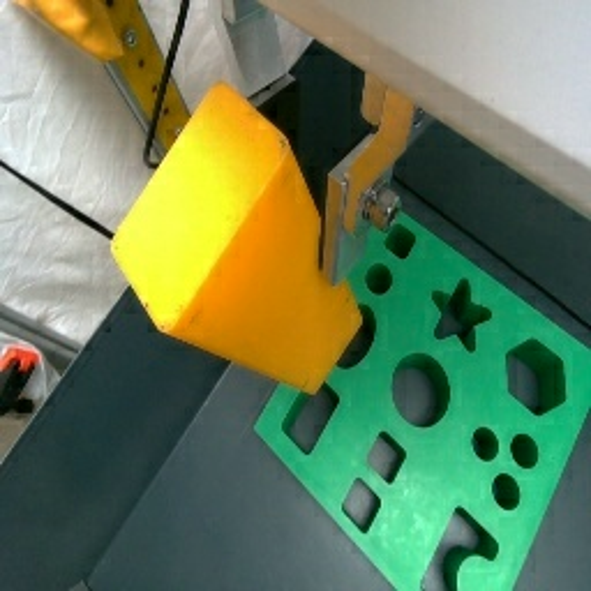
[request] Which of the surface at <335, 335> or the surface at <234, 301> is the shorter distance from the camera? Answer in a sentence.
[reply] The closer one is the surface at <234, 301>.
[request] How far is the surface at <430, 529> from me, looking through this camera (inches)? Tell me briefly.
[reply] 12.0 inches or so.
[request] Determine whether the surface at <449, 474> is located at a distance greater than 17 inches from the camera.
[reply] No
